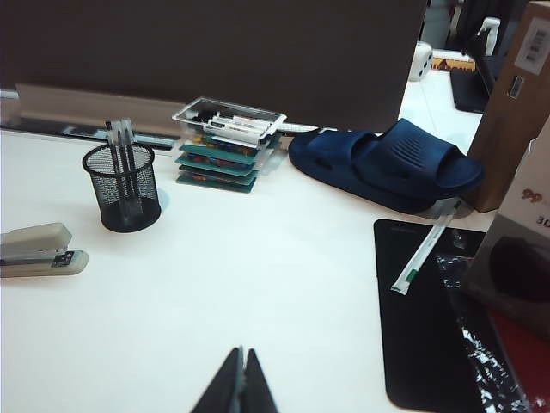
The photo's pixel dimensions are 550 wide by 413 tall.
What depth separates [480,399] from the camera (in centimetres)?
37.9

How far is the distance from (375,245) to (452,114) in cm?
54.5

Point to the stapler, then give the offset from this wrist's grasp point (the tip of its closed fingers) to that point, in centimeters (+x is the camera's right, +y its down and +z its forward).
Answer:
(39, 249), offset (-27.6, 1.6, 36.9)

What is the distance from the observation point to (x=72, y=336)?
418mm

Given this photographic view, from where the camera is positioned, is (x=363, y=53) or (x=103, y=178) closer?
(x=103, y=178)

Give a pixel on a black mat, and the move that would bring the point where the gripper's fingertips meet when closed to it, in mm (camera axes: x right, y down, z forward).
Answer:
(430,319), offset (182, 94, 355)

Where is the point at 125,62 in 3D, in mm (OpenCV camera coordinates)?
(-309, -286, 787)

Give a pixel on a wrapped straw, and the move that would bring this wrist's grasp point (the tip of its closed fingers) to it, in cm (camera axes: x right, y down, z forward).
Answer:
(421, 255), offset (20.0, 3.0, 43.4)

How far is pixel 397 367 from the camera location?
403 millimetres

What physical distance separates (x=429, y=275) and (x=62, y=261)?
0.466m

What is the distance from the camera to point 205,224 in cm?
57.6

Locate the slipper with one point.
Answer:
(387, 166)

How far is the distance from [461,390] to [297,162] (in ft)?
1.441

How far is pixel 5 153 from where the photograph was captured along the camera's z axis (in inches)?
27.85

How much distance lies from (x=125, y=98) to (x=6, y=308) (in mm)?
484

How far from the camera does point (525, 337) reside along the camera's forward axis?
1.420 feet

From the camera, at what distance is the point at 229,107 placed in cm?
70.6

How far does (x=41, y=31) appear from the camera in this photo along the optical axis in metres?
0.775

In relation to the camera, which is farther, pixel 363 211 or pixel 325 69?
pixel 325 69

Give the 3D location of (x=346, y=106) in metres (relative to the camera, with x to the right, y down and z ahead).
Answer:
(0.131, -0.194, 0.766)

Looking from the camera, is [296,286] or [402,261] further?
[402,261]
